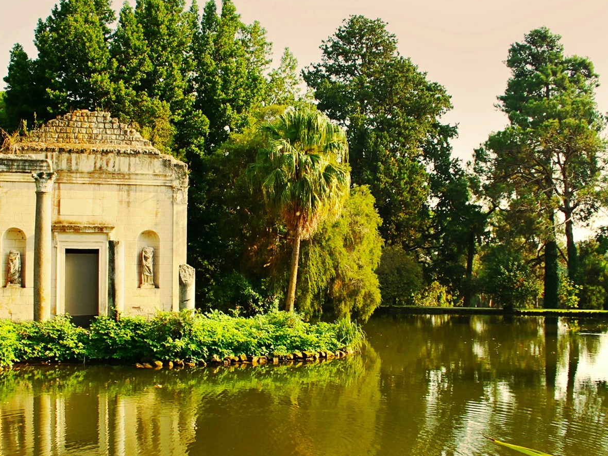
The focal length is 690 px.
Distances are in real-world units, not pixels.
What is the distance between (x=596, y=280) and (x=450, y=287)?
9.47 meters

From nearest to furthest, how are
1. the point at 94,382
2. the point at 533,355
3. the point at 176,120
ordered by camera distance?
the point at 94,382 → the point at 533,355 → the point at 176,120

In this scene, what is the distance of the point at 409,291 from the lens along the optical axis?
37392 mm

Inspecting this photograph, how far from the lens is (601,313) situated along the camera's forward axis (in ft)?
117

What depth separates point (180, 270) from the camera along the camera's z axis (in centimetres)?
1872

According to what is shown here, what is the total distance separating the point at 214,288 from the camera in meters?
23.7

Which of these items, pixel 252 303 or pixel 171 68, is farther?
pixel 171 68

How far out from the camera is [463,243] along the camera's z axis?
1644 inches

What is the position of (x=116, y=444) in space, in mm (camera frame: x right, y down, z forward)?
(-2551, 2954, 9230)

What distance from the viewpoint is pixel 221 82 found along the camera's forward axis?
2827 centimetres

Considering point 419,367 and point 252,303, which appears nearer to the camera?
point 419,367

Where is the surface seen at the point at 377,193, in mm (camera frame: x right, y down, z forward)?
(4101, -1882, 38317)

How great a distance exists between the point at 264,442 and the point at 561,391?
24.0 ft

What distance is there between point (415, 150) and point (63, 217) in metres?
25.0

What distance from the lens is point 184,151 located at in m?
26.0

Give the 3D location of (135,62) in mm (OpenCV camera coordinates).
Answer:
(-6362, -6229, 25943)

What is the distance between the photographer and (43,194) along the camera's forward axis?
1798 cm

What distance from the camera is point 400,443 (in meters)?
9.53

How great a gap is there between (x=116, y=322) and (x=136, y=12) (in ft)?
50.9

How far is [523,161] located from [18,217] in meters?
29.4

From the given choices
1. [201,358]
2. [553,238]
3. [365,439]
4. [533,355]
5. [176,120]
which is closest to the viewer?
[365,439]

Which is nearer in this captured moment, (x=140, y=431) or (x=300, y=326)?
(x=140, y=431)

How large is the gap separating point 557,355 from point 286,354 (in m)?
7.97
